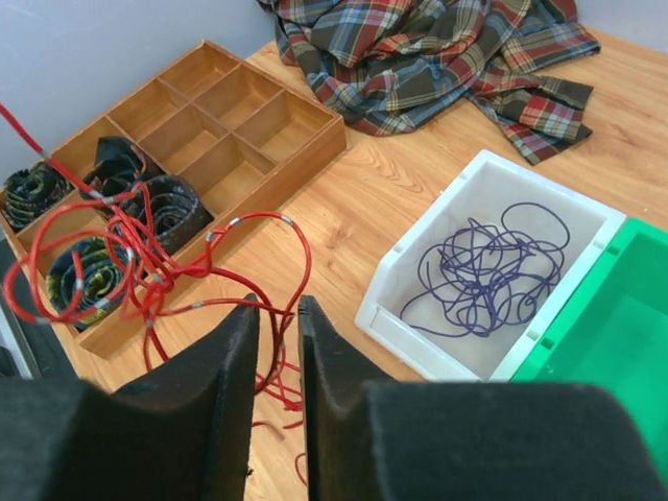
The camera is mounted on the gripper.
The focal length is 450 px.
the spot at (211, 61) depth (from camera)	599 millimeters
the spot at (28, 402) depth (from camera)	31 millimeters
the spot at (163, 339) depth (from camera)	429 millimeters
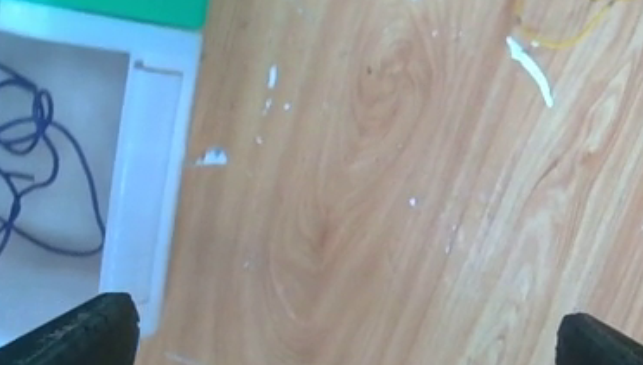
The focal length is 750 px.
the white bin at (154, 147) depth (from camera)	278 millimeters
the spot at (574, 35) depth (from camera)	307 millimeters
the spot at (31, 196) depth (from camera)	317 millimeters
